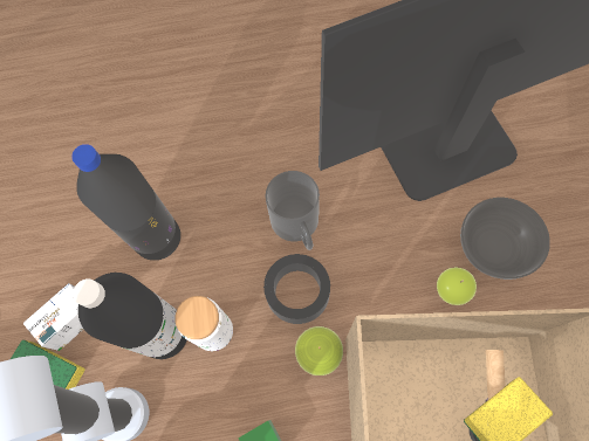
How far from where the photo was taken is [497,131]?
3.140ft

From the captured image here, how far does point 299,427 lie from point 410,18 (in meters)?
0.60

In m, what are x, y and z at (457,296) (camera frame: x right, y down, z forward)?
(0.258, 0.121, 0.811)

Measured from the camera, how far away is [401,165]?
0.94 meters

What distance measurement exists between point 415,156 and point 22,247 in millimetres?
734

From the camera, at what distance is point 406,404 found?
79.9cm

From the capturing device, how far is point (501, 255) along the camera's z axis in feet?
2.88

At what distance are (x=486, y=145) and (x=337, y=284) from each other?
0.38 metres

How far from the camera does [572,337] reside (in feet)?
2.28

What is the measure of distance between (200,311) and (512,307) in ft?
1.68

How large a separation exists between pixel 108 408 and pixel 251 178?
46.5 centimetres

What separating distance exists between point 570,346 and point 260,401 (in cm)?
46.1

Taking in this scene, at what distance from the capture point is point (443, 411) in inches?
31.25

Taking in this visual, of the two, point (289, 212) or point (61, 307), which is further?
point (289, 212)

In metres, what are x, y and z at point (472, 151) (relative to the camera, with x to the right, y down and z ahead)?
(0.325, -0.126, 0.944)

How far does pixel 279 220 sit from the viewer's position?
82.2 centimetres

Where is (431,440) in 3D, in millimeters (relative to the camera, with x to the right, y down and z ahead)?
(211, 339, 779)

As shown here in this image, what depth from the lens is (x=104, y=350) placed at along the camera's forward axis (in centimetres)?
84.7

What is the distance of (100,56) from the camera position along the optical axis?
1.06m
